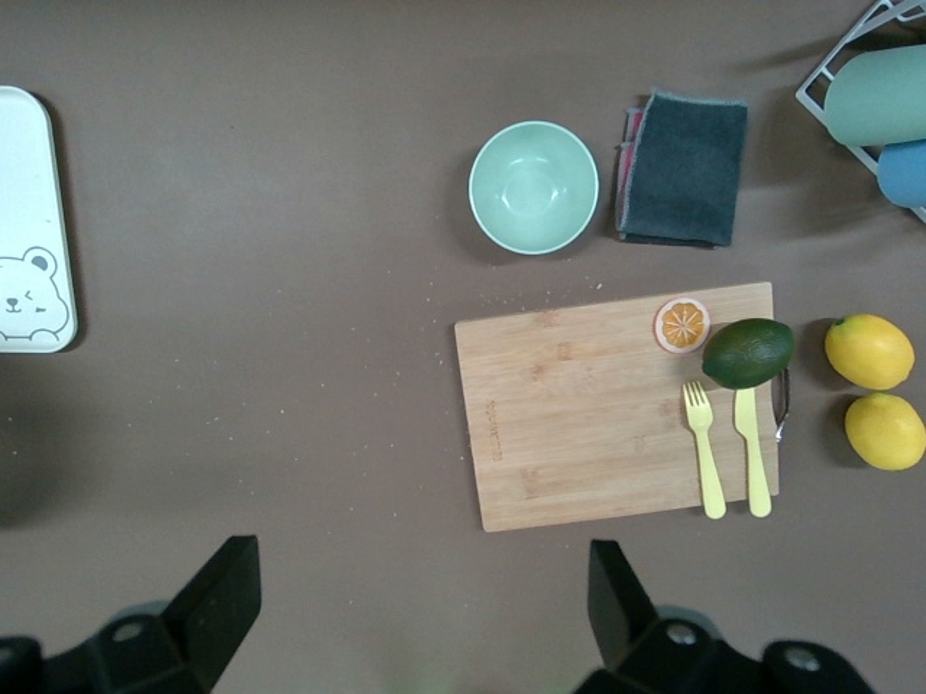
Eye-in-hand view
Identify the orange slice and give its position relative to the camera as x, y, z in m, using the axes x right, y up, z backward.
(0.222, 0.028, -0.572)

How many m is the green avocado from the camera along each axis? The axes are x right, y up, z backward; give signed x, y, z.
(0.263, -0.004, -0.522)

